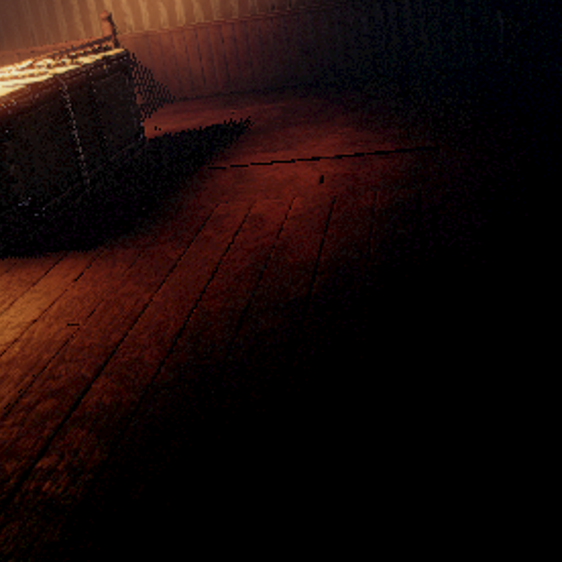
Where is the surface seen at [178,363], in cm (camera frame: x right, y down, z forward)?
(-40, 30, 253)

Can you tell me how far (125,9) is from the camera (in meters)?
7.38

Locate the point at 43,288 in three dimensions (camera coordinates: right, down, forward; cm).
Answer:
(-121, 3, 330)

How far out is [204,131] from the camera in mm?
5950

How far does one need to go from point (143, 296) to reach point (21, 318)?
573mm

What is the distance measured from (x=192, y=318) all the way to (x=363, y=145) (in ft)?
7.91

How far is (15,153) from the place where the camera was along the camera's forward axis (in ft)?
12.4

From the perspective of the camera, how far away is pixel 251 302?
9.43 ft

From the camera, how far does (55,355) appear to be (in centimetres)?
270

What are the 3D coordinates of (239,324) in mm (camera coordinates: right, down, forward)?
(-178, 165, 2719)

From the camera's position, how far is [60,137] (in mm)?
4299

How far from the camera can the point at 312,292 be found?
9.45 feet

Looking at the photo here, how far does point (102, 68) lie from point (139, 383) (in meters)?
3.28

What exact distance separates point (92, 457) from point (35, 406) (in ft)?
1.37

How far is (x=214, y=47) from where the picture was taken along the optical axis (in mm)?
7392

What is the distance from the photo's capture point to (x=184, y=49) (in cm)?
746
